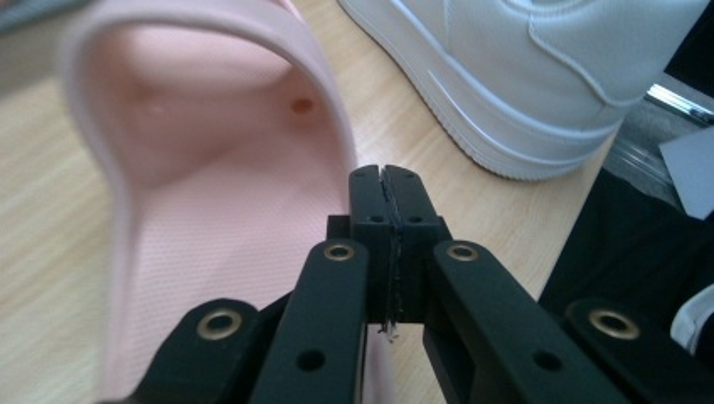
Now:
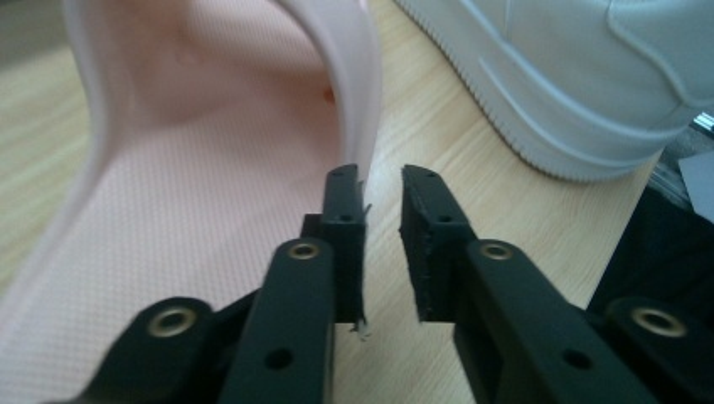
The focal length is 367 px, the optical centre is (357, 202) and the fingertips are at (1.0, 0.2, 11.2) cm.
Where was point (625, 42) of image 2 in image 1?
[546, 52]
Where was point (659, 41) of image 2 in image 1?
[574, 50]
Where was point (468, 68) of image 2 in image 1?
[421, 79]
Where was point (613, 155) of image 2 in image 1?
[556, 155]
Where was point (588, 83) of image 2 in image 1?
[522, 90]
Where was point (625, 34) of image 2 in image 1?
[545, 45]
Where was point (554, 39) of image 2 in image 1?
[488, 51]
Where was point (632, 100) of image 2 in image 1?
[561, 103]
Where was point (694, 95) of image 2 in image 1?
[614, 97]
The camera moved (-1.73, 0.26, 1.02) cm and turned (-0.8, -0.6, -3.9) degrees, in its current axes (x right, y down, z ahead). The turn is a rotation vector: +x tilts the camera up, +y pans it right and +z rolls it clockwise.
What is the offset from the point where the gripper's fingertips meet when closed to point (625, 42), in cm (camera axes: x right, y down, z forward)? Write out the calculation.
In image 1: (546, 52)
Lens distortion: small
Corrected for the turn = (546, 52) rotated by (0.8, 0.6, 3.9) degrees = (562, 59)
Disparity in x = 562 − 625 = -63 px
Pixels from centre = 562 − 357 = 205 px
Depth = (focal length × move right − pixels from centre × move ahead) ÷ disparity = (367 × (-1.73) − 205 × 1.02) ÷ (-63) = (-634.91 − 209.1) ÷ (-63) = -844.01 ÷ (-63) = 13.4 cm
Right of the camera = (x − centre x) × depth ÷ focal length = (625 − 357) × 13.4 ÷ 367 = 9.8 cm
Down from the camera = (y − centre y) × depth ÷ focal length = (42 − 202) × 13.4 ÷ 367 = -5.8 cm
Offset = (right, down, depth) − fingertips = (9.8, -5.8, 13.4) − (1.0, 0.2, 11.2) = (8.8, -6.0, 2.2) cm
Between the fingers? no
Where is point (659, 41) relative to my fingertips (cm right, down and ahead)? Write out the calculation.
In image 1: (574, 50)
Lens distortion: small
Corrected for the turn = (574, 50) rotated by (0.8, 0.6, 3.9) degrees = (591, 58)
Disparity in x = 591 − 659 = -68 px
Pixels from centre = 591 − 357 = 234 px
Depth = (focal length × move right − pixels from centre × move ahead) ÷ disparity = (367 × (-1.73) − 234 × 1.02) ÷ (-68) = (-634.91 − 238.68) ÷ (-68) = -873.59 ÷ (-68) = 12.8 cm
Right of the camera = (x − centre x) × depth ÷ focal length = (659 − 357) × 12.8 ÷ 367 = 10.5 cm
Down from the camera = (y − centre y) × depth ÷ focal length = (41 − 202) × 12.8 ÷ 367 = -5.6 cm
Offset = (right, down, depth) − fingertips = (10.5, -5.6, 12.8) − (1.0, 0.2, 11.2) = (9.5, -5.8, 1.6) cm
Between the fingers? no
